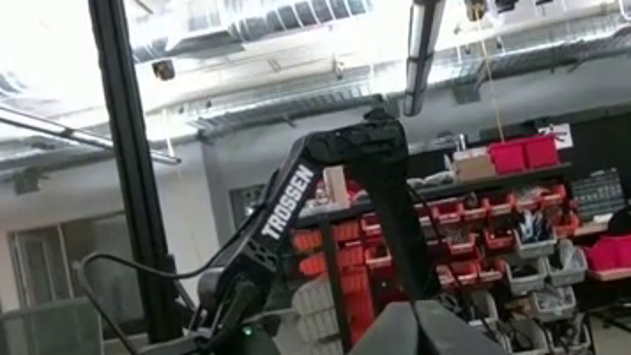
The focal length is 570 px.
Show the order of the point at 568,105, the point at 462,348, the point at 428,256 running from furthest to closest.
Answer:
the point at 568,105 → the point at 428,256 → the point at 462,348

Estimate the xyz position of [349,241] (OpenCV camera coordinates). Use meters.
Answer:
(0.171, 0.319, 2.831)

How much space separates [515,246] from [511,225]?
8.4 cm

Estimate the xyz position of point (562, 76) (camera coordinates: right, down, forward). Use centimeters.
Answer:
(207.7, -84.0, 474.8)

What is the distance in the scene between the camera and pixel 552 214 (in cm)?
217.0

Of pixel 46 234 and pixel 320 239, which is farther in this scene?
pixel 46 234

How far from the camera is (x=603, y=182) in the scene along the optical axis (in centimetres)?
436.0

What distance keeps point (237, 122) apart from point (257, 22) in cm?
130.6

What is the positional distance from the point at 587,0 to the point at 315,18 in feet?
6.965

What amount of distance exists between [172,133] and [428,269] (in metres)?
4.540

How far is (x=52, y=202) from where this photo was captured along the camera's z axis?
4.986 metres

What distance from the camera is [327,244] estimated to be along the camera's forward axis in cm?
284.5

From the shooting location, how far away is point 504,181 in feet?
7.171

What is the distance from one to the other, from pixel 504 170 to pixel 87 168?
3890 millimetres

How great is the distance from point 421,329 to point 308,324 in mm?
2890

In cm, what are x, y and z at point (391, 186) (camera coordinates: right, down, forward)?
(9.3, 1.2, 69.2)

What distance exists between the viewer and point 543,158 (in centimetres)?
220.3

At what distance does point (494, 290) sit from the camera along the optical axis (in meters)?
2.261

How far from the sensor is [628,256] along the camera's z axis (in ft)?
7.050

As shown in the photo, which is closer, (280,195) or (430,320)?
(430,320)

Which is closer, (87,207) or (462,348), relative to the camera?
(462,348)

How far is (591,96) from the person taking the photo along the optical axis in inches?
184.46

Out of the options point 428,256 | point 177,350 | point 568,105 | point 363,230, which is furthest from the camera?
point 568,105
